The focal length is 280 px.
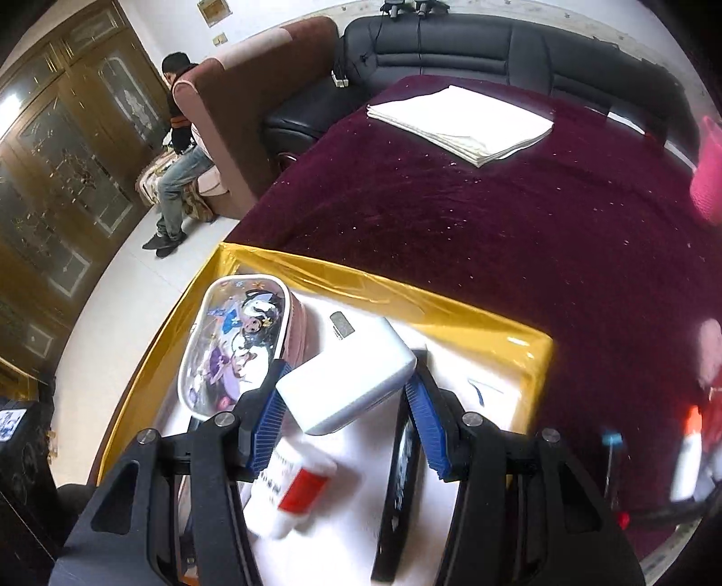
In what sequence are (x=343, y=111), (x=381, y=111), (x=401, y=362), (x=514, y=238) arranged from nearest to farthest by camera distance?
(x=401, y=362) < (x=514, y=238) < (x=381, y=111) < (x=343, y=111)

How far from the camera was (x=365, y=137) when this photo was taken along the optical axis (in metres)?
0.281

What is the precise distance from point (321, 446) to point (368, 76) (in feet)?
4.588

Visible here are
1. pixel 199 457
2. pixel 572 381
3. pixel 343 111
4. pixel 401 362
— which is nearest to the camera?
pixel 199 457

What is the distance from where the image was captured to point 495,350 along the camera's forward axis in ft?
0.372

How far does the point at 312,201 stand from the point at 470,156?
0.155 m

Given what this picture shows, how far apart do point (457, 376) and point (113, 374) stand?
1954 mm

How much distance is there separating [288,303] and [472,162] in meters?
0.207

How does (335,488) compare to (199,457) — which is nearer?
(199,457)

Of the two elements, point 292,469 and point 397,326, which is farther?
point 397,326

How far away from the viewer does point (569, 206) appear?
177 mm

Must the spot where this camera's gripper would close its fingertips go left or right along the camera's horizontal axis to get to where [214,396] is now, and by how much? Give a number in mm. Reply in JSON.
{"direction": "left", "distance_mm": 75}

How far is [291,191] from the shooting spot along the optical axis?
0.261 metres

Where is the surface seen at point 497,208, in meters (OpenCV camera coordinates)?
(0.122, -0.072, 0.195)

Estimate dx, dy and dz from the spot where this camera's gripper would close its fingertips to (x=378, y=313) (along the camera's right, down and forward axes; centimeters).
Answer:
(1.7, -2.7, 3.4)

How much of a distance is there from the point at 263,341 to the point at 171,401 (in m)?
0.111

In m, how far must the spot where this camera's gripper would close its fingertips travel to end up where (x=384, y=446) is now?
0.048

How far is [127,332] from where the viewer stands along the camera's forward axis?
1.374 meters

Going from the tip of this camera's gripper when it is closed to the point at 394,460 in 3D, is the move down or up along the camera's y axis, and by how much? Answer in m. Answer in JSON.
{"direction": "down", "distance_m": 0.046}

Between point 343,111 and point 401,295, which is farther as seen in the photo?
point 343,111

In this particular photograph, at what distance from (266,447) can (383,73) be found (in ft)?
4.525

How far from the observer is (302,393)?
90mm

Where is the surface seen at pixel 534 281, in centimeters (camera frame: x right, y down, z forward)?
(12.7, -1.1, 15.8)

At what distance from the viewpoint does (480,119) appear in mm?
255

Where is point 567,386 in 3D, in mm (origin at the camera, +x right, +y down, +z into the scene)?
(130, 53, 120)

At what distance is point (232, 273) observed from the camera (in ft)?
0.621

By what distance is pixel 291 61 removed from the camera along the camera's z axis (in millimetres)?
920
